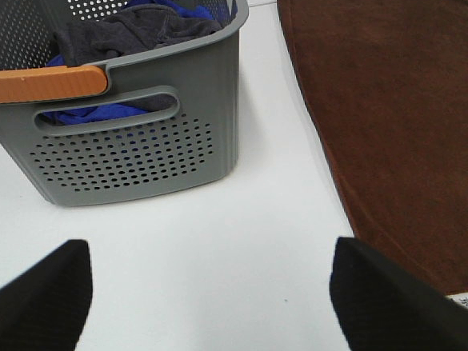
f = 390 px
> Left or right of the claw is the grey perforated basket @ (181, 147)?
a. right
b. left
b.
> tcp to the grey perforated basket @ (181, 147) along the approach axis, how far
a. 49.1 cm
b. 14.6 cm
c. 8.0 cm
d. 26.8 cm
d.
